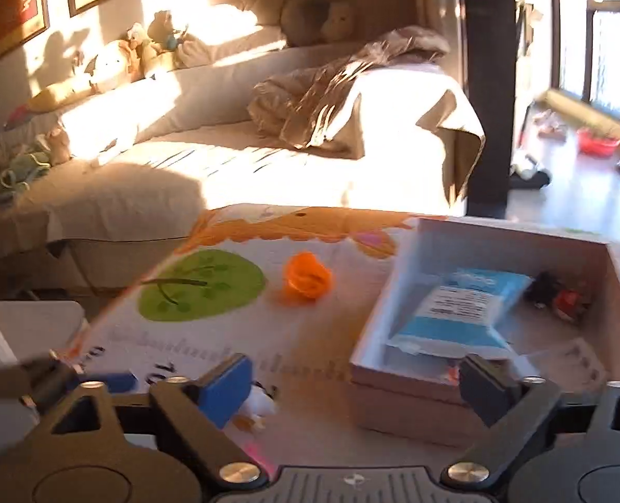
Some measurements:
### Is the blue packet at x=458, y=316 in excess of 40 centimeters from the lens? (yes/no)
No

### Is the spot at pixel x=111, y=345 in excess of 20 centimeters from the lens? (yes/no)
Yes

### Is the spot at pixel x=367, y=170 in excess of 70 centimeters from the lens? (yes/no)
Yes

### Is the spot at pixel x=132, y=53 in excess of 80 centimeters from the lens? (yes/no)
Yes

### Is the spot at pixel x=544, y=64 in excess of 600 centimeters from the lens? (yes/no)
No

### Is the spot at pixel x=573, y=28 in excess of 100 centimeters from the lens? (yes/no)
Yes

